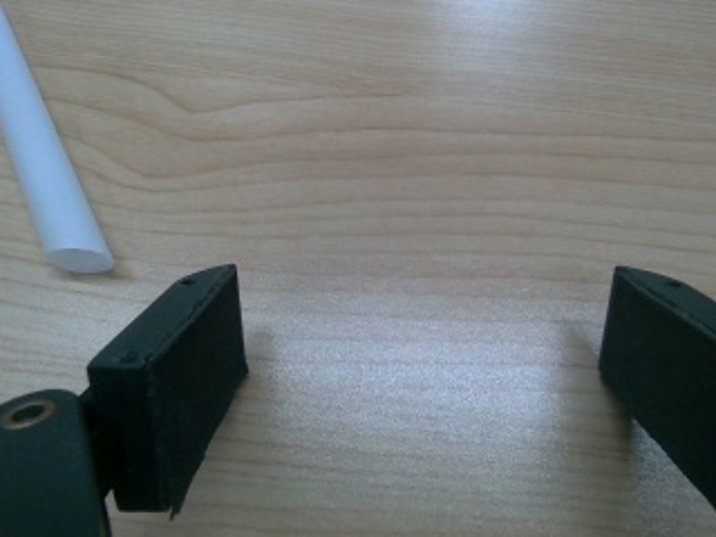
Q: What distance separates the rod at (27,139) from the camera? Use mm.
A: 129 millimetres.
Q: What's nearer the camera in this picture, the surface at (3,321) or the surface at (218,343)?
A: Closer: the surface at (218,343)
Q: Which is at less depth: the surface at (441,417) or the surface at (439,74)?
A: The surface at (441,417) sits closer.
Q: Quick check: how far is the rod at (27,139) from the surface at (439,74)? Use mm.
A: Looks like 116 millimetres.
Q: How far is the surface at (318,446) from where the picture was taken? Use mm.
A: About 97 millimetres from the camera.
